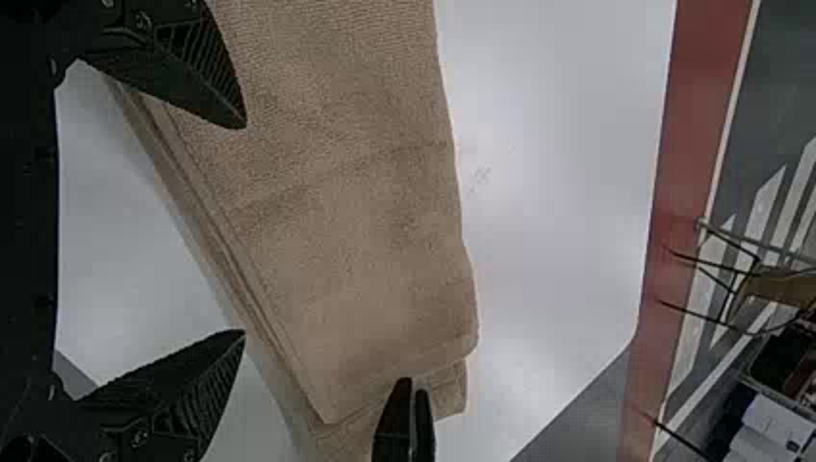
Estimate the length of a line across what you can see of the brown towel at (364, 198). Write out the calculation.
Real span ≈ 17.5 cm
Edges: (197, 223), (456, 185)
Span in the image = sqrt((456 - 197)^2 + (223 - 185)^2) = 262 px
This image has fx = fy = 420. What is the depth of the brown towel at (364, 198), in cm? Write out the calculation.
Distance from the camera = focal length * real span / span in the image = 420 * 17.5 / 262 = 28.1 cm
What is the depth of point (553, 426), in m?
2.958
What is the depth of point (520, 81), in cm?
34.5
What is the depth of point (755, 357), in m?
6.900
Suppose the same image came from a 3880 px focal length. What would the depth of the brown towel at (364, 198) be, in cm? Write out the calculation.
Distance from the camera = focal length * real span / span in the image = 3880 * 17.5 / 262 = 259.2 cm
